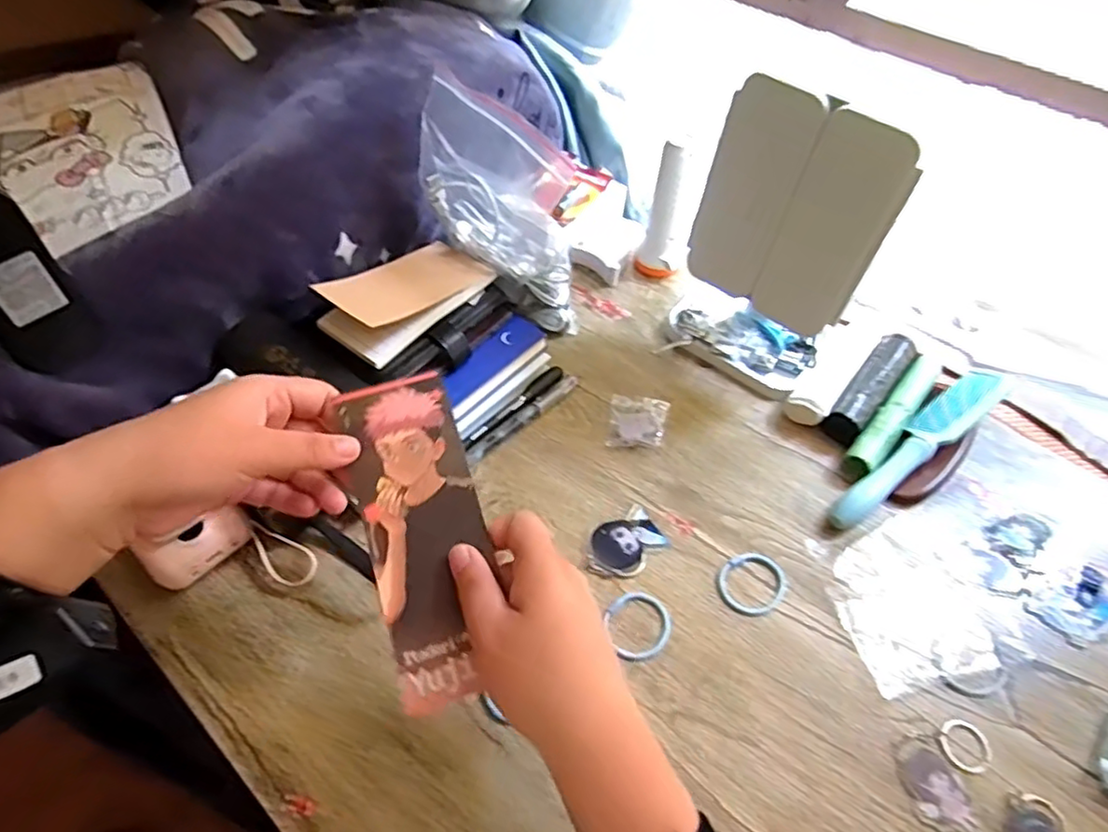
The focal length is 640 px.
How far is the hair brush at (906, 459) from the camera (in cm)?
52.7
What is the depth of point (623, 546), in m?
0.479
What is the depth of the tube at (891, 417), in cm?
55.7
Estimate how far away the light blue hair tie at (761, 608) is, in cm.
46.8
